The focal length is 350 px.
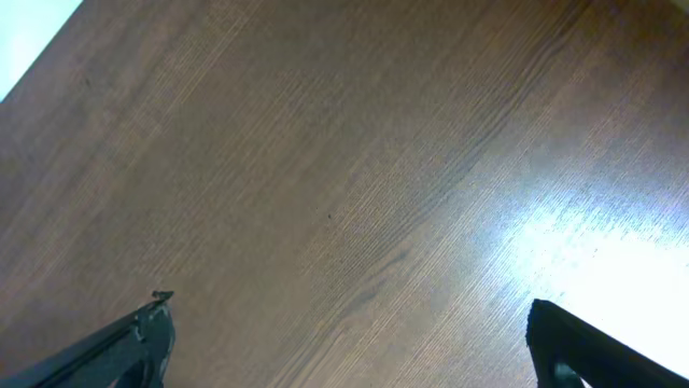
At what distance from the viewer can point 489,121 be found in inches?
13.97

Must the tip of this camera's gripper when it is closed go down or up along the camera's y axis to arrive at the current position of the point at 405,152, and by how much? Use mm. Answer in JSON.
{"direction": "up", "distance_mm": 76}

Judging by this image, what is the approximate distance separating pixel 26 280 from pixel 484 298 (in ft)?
1.53

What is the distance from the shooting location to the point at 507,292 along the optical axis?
1.153 feet

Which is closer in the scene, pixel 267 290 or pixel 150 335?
pixel 150 335

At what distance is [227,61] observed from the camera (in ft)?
1.17

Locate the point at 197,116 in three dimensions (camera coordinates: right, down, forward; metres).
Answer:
(-0.147, -0.077, 0.355)

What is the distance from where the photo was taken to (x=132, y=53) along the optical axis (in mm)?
357

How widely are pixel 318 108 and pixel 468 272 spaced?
8.86 inches

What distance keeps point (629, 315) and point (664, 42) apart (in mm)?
282

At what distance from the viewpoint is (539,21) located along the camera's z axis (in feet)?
1.17

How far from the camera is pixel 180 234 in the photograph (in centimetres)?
35.2

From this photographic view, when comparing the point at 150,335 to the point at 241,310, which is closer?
the point at 150,335

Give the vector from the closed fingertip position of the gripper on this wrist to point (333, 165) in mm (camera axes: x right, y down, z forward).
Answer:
(-8, -62, 259)

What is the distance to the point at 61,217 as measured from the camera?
0.35 meters

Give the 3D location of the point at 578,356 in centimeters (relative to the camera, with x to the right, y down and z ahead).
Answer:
(5.1, 3.5, 7.5)

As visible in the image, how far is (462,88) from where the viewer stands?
0.36 m

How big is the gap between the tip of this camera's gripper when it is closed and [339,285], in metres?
0.26

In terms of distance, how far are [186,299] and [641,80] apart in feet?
1.69

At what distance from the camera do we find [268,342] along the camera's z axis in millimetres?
350

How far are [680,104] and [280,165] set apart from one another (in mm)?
415

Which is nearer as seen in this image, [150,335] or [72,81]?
[150,335]

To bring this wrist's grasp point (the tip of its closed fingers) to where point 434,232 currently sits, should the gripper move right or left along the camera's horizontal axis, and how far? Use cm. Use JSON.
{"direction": "right", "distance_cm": 9.4}

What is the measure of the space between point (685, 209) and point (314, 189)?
378mm

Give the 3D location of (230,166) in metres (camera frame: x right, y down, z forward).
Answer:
(-0.112, -0.027, 0.354)
